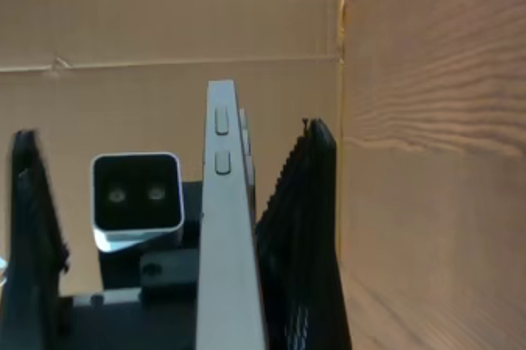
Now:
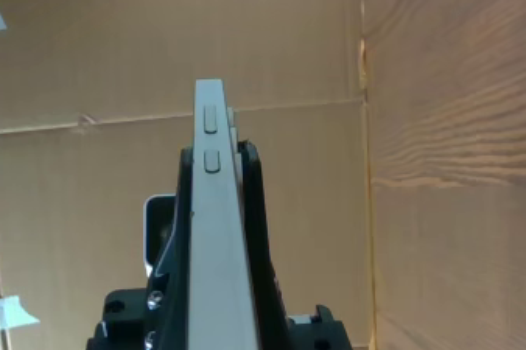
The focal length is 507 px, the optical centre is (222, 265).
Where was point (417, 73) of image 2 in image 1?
[392, 35]
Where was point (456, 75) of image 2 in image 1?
[427, 41]
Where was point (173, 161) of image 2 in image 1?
[148, 109]
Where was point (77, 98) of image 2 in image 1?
[50, 40]
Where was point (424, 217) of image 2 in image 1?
[388, 178]
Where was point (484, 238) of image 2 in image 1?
[440, 202]
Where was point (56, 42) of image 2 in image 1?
out of view
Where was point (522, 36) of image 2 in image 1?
[487, 8]
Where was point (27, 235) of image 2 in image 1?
out of view
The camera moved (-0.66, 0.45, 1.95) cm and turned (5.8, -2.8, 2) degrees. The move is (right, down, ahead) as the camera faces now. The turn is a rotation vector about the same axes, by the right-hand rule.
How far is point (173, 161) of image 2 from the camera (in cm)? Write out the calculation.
In image 1: (148, 109)
Lens distortion: small
Corrected for the turn = (148, 109) rotated by (-5.8, 2.8, -2) degrees = (170, 167)
Shift in y = 167 - 161 = 6 px, too small to triangulate
Depth ≈ 76.1 cm
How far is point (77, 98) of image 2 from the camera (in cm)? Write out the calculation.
In image 1: (50, 40)
Lens distortion: small
Corrected for the turn = (50, 40) rotated by (-5.8, 2.8, -2) degrees = (77, 107)
Shift in y = 107 - 98 = 9 px, too small to triangulate
Depth ≈ 75.0 cm
